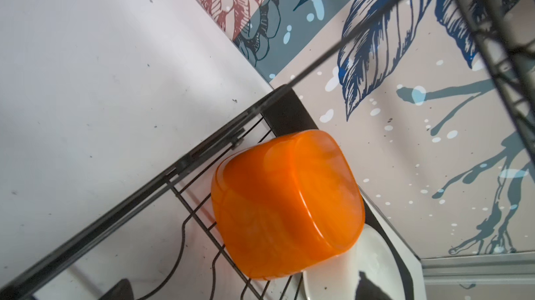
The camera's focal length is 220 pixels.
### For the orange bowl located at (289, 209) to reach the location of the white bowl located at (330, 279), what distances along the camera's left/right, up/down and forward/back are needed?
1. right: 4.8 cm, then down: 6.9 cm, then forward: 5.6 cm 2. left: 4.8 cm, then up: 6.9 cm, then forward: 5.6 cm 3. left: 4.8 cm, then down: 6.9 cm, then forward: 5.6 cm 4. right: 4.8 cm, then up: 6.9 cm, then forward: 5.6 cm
1.

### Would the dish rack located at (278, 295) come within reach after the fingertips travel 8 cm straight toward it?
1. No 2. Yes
1.

